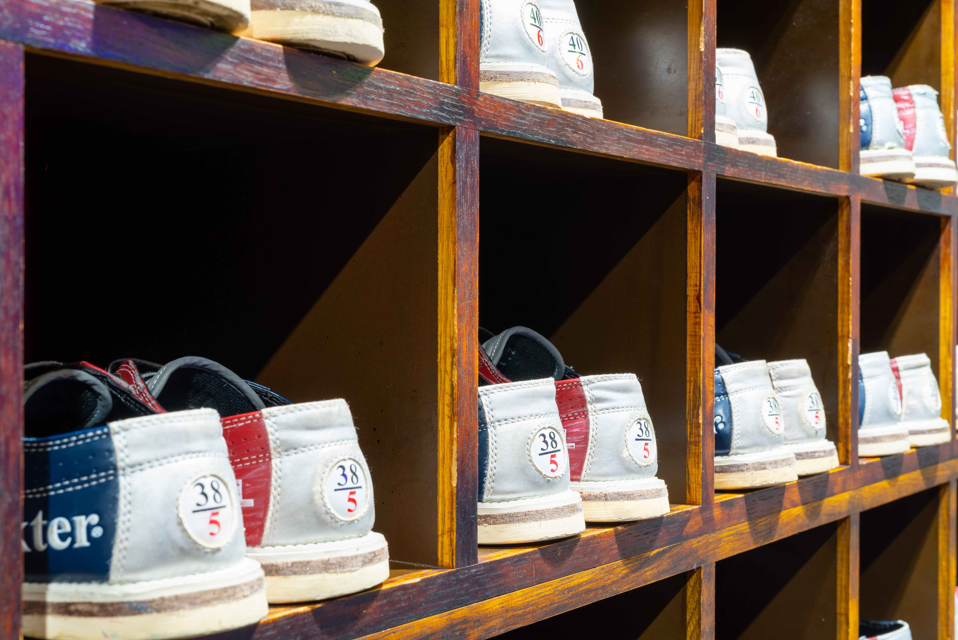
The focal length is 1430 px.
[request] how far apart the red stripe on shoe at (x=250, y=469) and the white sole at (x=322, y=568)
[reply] Around 2.1 inches, point to point.
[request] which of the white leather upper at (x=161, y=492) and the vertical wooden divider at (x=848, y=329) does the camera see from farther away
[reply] My answer is the vertical wooden divider.
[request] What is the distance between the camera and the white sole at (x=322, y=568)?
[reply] Roughly 24.4 inches.
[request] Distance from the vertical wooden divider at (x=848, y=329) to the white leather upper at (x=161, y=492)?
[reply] Around 23.0 inches.
